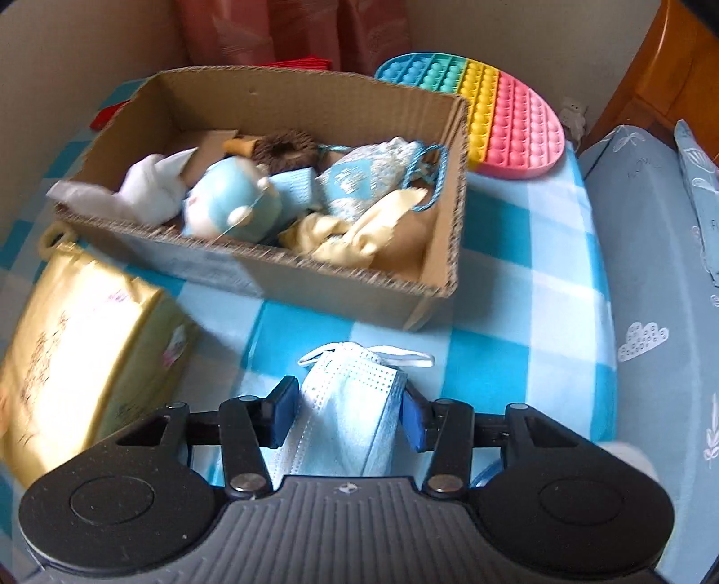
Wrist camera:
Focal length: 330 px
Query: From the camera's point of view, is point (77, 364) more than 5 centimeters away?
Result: yes
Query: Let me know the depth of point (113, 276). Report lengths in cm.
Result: 12.9 centimeters
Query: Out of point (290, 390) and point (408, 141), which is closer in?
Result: point (290, 390)
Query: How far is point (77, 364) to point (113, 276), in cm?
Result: 4.5 centimeters
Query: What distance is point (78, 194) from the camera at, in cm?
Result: 13.4 centimeters
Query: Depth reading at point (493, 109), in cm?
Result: 25.6 centimeters
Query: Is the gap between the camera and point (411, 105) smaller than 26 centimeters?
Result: yes
